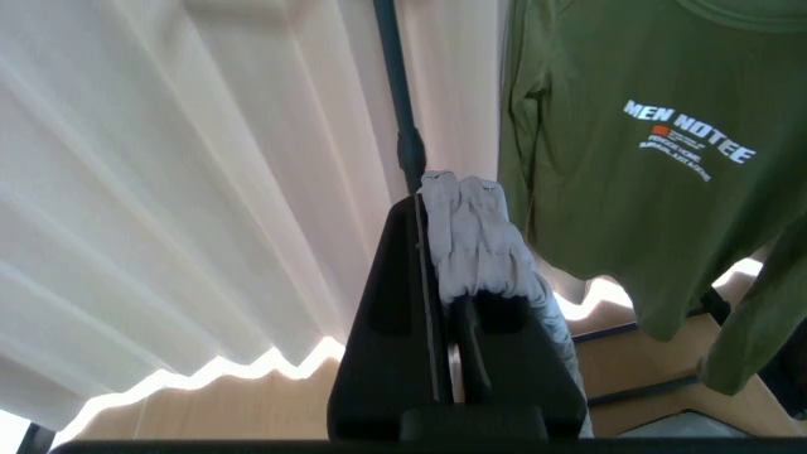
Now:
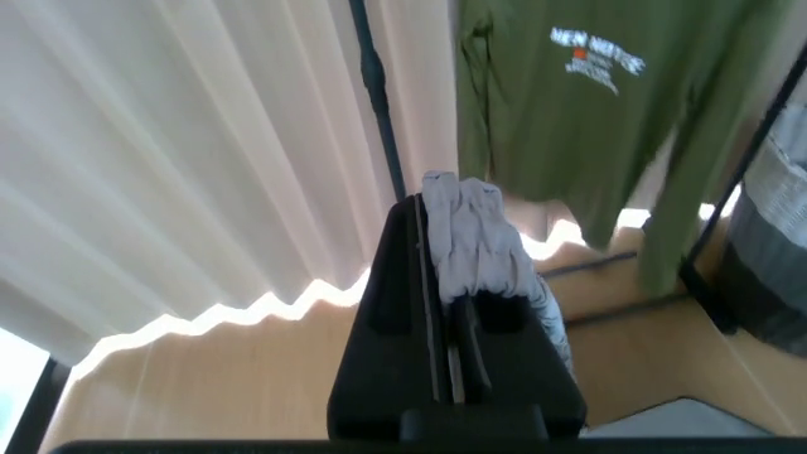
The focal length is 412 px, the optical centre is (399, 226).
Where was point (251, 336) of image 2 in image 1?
[255, 390]
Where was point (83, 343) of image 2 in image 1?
[71, 404]
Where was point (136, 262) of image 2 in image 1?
[128, 324]
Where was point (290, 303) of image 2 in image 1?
[298, 361]
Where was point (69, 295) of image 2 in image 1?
[54, 356]
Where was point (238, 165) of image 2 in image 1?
[241, 228]
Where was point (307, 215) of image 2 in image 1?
[317, 275]
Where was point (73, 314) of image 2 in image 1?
[59, 373]
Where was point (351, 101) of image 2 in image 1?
[371, 161]
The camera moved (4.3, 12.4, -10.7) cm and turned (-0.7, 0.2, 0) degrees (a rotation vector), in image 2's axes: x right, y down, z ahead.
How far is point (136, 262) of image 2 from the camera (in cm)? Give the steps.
Match in image 1: (128, 324)
Lens distortion: small
Corrected for the turn = (128, 324) rotated by (0.7, -0.2, 0) degrees = (127, 319)
Parallax in y = 319 - 262 = 57 px
Pixels from centre = 319 - 226 = 93 px
Depth = (focal length * move down - pixels from centre * move ahead) / parallax = (412 * 12.4 - 93 * (-10.7)) / 57 = (5108.8 - (-995.1)) / 57 = 6103.9 / 57 = 107.1 cm
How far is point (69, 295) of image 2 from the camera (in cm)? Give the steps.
Match in image 1: (54, 356)
Lens distortion: small
Corrected for the turn = (54, 356) rotated by (0.7, -0.2, 0) degrees = (53, 351)
Parallax in y = 351 - 295 = 56 px
Pixels from centre = 351 - 226 = 125 px
Depth = (focal length * move down - pixels from centre * move ahead) / parallax = (412 * 12.4 - 125 * (-10.7)) / 56 = (5108.8 - (-1337.5)) / 56 = 6446.3 / 56 = 115.1 cm
